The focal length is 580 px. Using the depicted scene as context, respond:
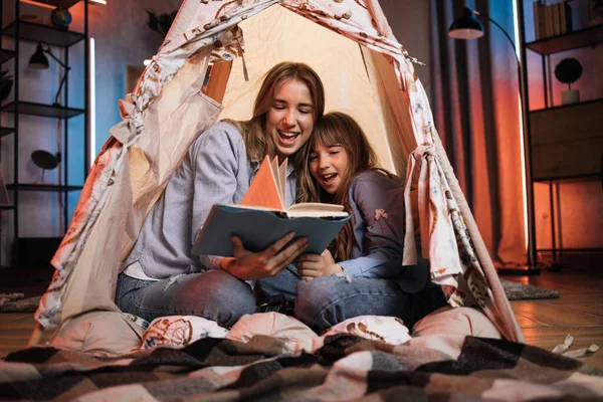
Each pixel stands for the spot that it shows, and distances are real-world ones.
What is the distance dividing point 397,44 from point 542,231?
107 inches

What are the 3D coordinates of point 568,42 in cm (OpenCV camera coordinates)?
(159, -94, 345)

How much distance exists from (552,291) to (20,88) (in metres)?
3.68

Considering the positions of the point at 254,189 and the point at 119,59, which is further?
the point at 119,59

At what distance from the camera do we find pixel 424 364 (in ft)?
2.99

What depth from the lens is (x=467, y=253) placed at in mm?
1237

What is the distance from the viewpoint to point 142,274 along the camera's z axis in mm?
1427

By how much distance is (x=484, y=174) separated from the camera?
3859 millimetres

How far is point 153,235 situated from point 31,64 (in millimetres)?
3083

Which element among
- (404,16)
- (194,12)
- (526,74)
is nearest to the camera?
(194,12)

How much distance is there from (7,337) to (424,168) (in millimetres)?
1246

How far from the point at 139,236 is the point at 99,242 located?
216mm

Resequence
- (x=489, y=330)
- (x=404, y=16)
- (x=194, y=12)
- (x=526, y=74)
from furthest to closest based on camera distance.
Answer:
1. (x=404, y=16)
2. (x=526, y=74)
3. (x=194, y=12)
4. (x=489, y=330)

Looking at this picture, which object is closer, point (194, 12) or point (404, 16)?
point (194, 12)

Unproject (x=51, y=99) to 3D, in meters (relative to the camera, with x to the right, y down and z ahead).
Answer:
(-1.83, -0.74, 4.24)

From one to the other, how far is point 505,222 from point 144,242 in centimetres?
282

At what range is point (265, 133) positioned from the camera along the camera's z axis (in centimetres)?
162

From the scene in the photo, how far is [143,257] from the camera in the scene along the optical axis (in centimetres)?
144

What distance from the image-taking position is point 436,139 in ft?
4.48

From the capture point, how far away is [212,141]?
1.46m

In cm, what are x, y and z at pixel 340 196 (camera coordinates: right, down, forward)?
(11, -1, 159)

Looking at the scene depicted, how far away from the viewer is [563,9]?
3416mm

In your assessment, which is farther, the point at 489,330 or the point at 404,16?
the point at 404,16
